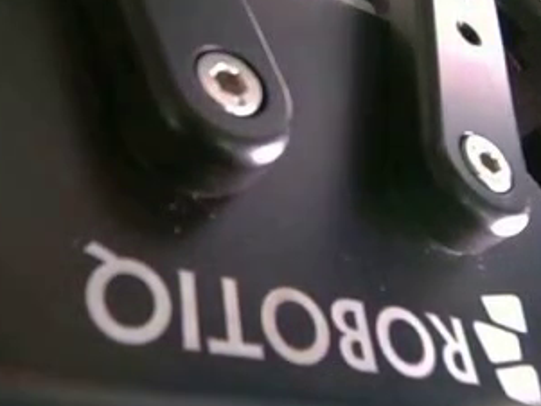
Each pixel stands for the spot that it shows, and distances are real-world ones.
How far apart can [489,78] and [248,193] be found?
0.044 m

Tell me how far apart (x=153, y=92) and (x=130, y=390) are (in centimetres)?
2.8

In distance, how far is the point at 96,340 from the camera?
0.205 ft

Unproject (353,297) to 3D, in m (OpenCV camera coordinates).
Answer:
(0.009, 0.010, 0.080)

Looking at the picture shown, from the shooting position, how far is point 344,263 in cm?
8.1

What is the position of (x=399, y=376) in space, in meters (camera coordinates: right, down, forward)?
(0.013, 0.018, 0.078)

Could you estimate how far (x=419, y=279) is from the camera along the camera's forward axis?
0.281ft

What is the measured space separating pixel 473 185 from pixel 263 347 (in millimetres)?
33

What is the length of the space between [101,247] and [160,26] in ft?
0.077

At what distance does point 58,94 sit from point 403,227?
44 mm

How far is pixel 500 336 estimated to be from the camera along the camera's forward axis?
0.088 m

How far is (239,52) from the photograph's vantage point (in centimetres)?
7.7

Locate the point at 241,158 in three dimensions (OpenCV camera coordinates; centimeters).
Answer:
(-0.3, -0.4, 7.1)

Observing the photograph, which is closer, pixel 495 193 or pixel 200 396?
pixel 200 396

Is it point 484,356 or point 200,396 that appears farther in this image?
point 484,356

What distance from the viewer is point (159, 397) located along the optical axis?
0.063m

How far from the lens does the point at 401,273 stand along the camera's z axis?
0.085 metres

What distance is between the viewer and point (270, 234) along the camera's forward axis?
7.7 centimetres

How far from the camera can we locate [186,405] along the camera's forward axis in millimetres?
64

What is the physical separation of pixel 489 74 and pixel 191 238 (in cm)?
5.4
